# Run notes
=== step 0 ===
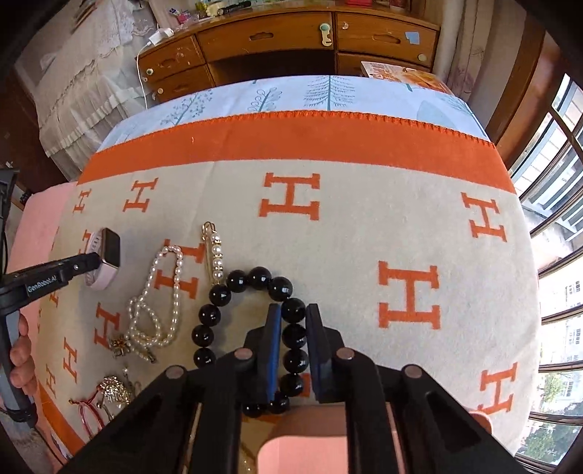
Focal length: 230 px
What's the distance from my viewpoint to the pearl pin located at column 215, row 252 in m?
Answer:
0.160
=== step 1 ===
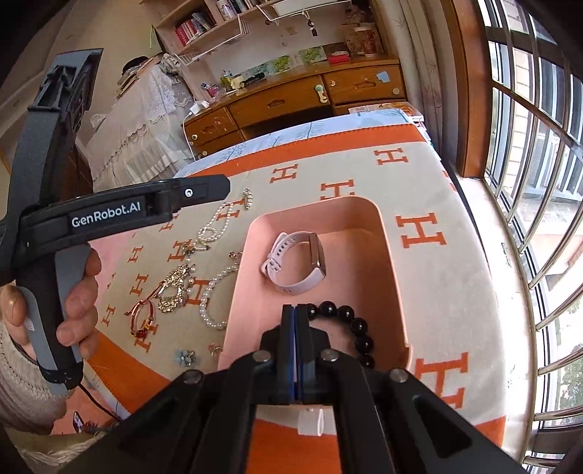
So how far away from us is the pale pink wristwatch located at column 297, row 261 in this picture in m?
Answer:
0.232
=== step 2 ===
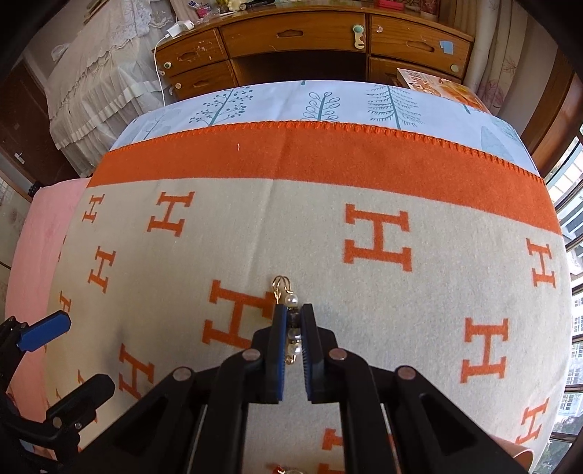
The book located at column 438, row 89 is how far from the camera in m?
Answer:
0.374
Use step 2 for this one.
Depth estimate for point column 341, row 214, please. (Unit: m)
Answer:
0.152
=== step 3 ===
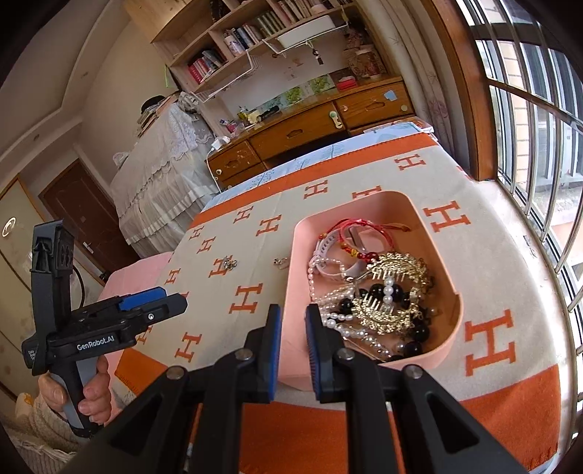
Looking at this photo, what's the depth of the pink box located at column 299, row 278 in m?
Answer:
0.216
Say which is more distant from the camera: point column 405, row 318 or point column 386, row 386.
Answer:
point column 405, row 318
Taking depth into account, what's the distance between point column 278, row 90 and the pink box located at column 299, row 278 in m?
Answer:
1.561
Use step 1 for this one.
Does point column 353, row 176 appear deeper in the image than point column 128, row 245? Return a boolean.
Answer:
False
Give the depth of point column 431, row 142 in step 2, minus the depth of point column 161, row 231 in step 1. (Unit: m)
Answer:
-0.243
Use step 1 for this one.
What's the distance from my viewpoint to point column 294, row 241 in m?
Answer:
0.245
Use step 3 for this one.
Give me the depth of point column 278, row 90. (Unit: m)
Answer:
1.341
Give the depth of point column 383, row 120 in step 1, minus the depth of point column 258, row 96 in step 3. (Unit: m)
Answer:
-1.005
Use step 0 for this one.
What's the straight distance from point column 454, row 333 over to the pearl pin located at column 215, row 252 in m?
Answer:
0.183
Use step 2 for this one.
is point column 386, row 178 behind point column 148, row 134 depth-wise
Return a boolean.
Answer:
False
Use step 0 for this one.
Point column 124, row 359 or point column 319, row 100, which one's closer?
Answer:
point column 124, row 359
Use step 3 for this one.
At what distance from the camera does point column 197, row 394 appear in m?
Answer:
0.058
